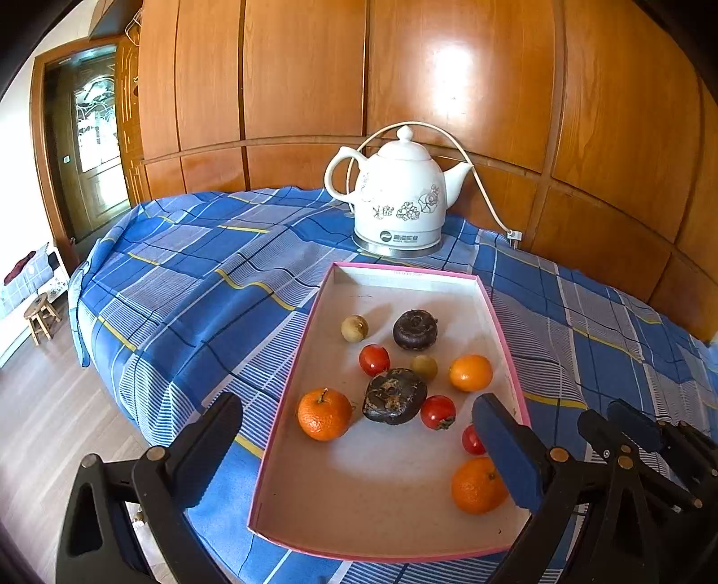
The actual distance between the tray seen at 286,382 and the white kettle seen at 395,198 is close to 29.0 cm.
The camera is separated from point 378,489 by 16.4 cm.
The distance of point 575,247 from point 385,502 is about 58.9 cm.
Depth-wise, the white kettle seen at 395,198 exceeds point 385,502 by 20.7 cm.
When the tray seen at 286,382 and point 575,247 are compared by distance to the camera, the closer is the tray seen at 286,382.
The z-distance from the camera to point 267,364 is 25.1 cm.
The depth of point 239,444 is 18.6 cm.
